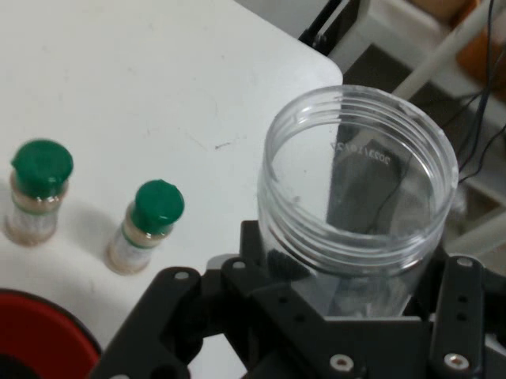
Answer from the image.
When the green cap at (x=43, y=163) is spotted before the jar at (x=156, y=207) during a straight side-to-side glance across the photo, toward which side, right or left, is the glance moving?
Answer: Right.
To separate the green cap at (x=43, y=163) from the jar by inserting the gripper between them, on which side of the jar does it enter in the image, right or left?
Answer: Left.
